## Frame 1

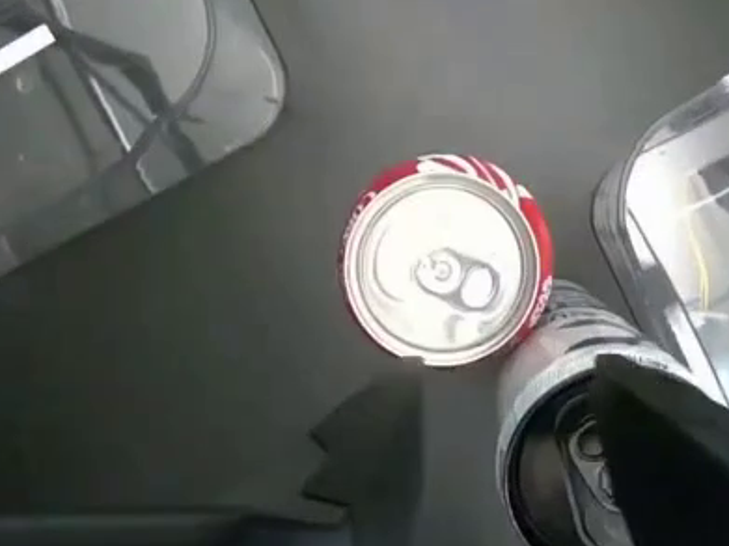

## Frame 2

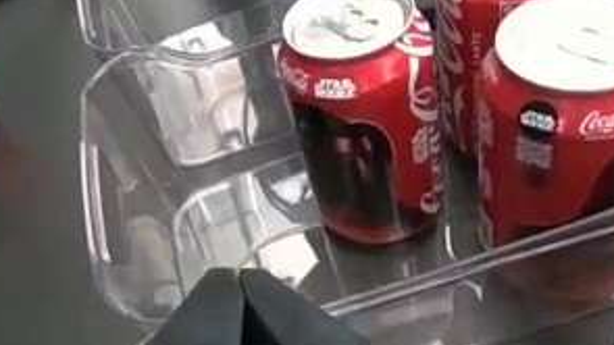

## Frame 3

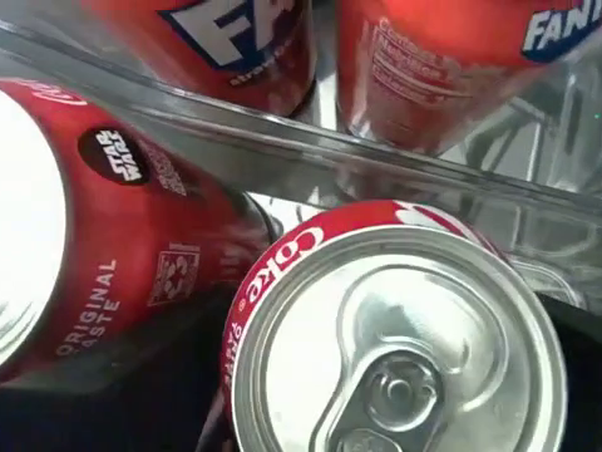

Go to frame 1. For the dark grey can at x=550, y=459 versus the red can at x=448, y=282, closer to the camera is the dark grey can.
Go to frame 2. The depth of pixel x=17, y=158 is 46.8cm.
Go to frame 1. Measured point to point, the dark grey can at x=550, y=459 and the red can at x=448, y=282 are 5.4cm apart.
